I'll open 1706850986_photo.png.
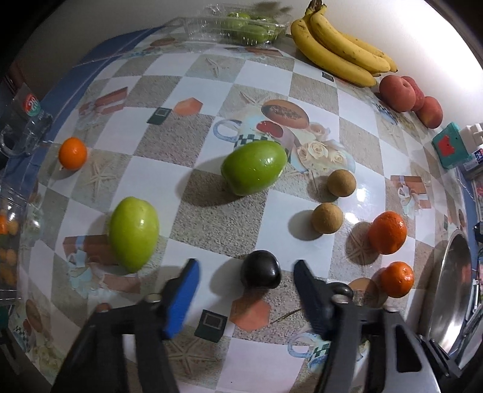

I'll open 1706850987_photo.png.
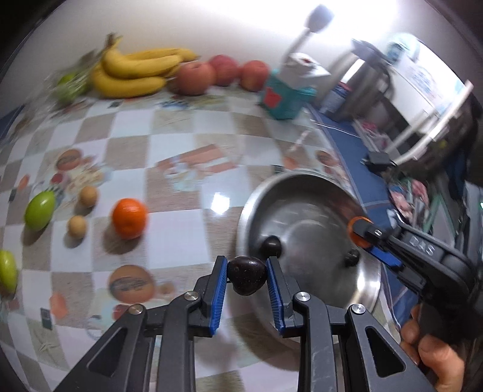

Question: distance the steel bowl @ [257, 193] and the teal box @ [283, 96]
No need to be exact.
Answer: Roughly 218 millimeters.

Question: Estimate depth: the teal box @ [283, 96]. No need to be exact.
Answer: I'd say 287 millimeters.

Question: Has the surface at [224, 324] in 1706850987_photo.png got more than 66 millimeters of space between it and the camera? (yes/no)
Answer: yes

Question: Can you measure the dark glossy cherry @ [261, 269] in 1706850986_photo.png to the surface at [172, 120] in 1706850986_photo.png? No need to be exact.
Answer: Just about 162 millimeters.

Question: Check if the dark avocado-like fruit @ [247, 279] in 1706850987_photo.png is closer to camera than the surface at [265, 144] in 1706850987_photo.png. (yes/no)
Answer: yes

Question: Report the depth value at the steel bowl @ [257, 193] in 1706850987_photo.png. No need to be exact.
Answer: I'd estimate 202 millimeters.

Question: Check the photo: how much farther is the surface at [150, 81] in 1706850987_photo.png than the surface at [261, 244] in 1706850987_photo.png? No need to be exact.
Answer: Depth difference is 37 millimeters.

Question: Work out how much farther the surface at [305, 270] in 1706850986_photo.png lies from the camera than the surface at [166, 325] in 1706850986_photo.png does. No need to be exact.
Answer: 35 millimeters, approximately.

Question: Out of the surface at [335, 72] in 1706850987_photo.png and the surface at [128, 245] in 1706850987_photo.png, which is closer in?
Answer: The surface at [128, 245] in 1706850987_photo.png.

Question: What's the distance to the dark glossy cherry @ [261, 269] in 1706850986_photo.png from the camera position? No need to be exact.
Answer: 115 millimeters or so.

